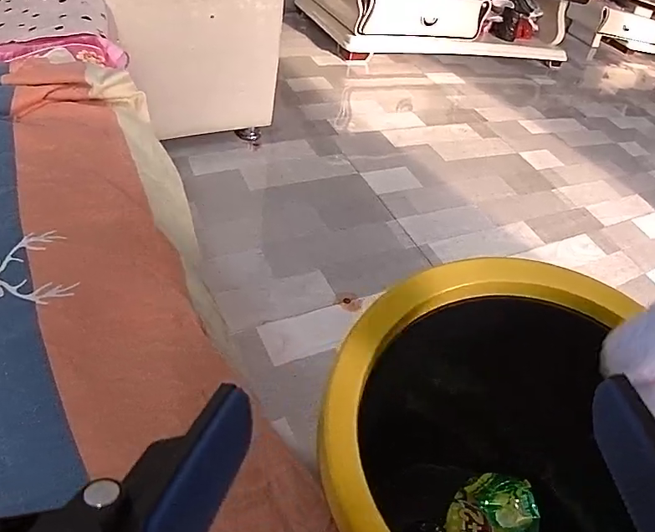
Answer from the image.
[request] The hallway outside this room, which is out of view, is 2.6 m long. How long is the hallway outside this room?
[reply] The hallway is 2.6 m long.
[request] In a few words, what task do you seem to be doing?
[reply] Putting trash in a bin
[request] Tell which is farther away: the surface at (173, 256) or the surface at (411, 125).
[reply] surface at (411, 125)
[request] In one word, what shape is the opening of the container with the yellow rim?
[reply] Round
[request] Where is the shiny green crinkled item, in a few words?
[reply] Inside the black bin
